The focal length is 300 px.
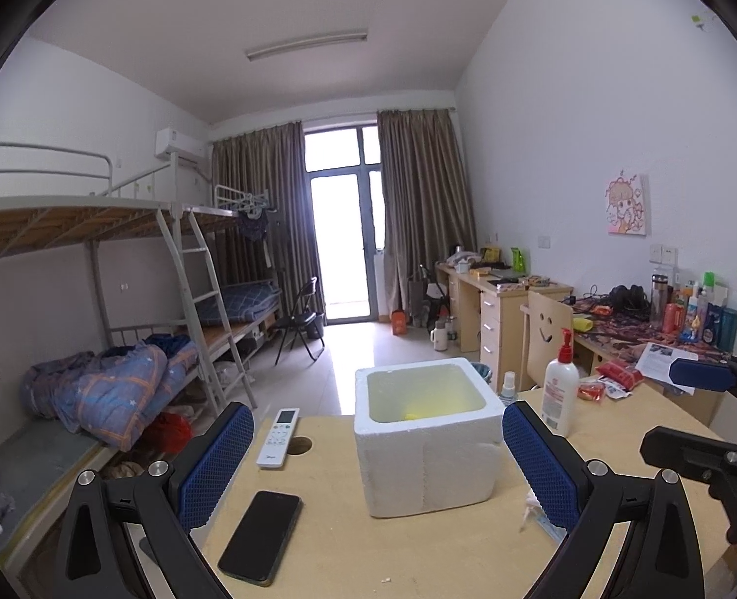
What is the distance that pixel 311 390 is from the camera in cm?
223.9

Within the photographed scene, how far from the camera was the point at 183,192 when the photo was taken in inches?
115.25

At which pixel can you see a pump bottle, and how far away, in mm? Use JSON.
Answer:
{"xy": [561, 384], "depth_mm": 408}

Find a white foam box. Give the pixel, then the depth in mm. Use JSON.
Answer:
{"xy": [426, 434], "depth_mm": 297}

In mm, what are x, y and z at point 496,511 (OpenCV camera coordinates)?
(172, 286, 308)

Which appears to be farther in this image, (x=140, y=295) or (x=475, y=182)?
(x=475, y=182)

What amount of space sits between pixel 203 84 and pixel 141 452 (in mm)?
3471

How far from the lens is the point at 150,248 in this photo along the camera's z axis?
239.0 centimetres

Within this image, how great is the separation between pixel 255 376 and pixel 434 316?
1.921 meters

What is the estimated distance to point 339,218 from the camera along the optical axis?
12.324 ft

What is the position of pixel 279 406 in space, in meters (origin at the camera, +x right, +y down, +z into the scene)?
(-0.639, 0.760, 2.003)

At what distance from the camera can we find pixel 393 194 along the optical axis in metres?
3.489

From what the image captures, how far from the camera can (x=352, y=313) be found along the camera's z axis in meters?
3.984

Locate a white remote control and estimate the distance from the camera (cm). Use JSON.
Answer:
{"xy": [278, 436], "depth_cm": 51.3}

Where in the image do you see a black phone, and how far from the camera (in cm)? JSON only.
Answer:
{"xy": [260, 537], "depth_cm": 28.7}

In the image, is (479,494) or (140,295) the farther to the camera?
(140,295)

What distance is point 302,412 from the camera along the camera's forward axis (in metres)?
1.933

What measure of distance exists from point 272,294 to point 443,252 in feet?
6.907

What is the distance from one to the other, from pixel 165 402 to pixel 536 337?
1800 mm

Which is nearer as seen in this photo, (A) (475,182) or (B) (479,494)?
(B) (479,494)

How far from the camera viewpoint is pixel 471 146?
3.113 meters
